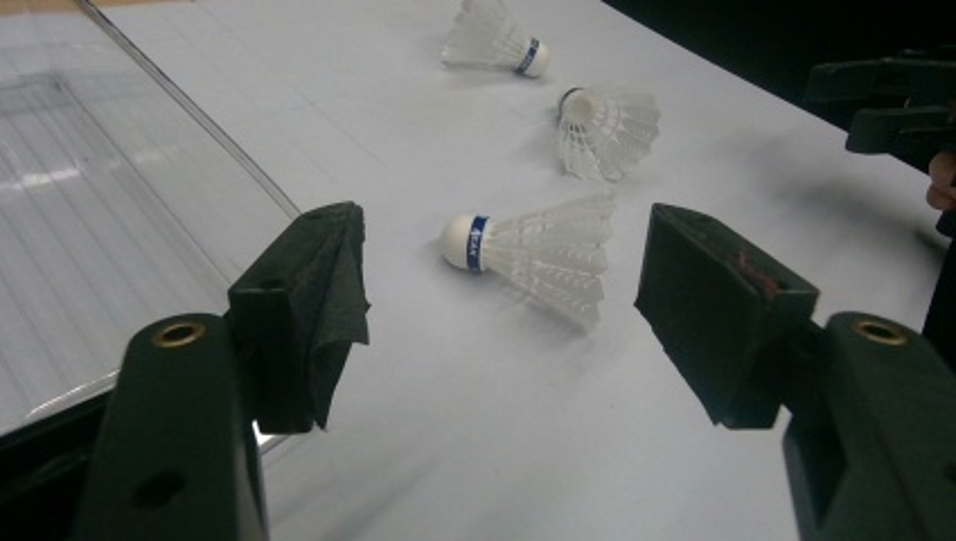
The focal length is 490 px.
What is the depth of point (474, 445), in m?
0.181
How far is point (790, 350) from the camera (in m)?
0.077
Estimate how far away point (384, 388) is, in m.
0.188
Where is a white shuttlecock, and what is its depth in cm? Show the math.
Location: (490, 43)
Edge pixels: (455, 30), (540, 42)
Size in the image = √((540 - 455)² + (42 - 30)²) = 86 px
True size ≈ 6.6 cm
Distance = focal length · true size / size in the image = 490 · 6.6 / 86 = 37.6 cm
